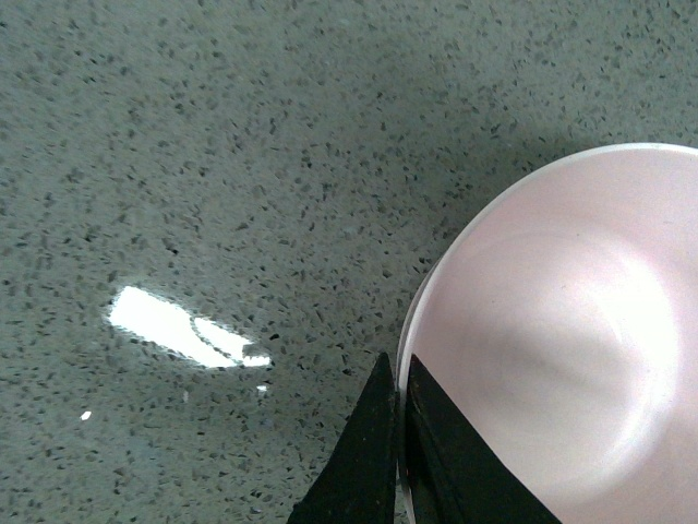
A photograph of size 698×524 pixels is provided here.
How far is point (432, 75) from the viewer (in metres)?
0.136

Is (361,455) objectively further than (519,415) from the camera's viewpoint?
No

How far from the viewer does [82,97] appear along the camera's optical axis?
125 mm

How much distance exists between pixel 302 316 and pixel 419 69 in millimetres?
85

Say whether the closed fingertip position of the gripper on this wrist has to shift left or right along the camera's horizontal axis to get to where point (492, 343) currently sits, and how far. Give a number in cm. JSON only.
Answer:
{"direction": "right", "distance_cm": 3.7}

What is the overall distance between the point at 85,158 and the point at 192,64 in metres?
0.041

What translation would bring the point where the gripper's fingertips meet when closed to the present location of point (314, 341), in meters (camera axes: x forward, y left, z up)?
(0.031, 0.018, 0.000)

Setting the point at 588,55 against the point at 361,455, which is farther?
the point at 588,55

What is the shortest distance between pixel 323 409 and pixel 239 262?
0.051 m

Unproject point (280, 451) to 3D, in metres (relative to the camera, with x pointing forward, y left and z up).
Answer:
(0.131, 0.021, -0.056)

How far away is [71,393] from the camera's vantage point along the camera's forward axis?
0.125 meters

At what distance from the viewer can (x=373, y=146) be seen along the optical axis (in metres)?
0.134

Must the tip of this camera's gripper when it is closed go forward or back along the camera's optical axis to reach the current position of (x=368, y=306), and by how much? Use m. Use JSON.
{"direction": "forward", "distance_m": 0.033}

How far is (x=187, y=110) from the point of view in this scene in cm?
12.8

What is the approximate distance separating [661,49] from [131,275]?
18.4 cm

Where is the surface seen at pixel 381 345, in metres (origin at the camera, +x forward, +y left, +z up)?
(0.134, -0.010, -0.024)

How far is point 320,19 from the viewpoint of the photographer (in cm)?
13.2

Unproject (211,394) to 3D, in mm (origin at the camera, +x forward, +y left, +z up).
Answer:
(129, 41, -38)

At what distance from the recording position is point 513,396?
0.458ft

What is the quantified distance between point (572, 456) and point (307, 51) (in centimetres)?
15.3

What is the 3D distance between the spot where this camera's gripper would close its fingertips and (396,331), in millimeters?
34

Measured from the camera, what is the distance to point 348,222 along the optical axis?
0.133 meters

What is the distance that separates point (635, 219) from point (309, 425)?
0.370 ft

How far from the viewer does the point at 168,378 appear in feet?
0.418
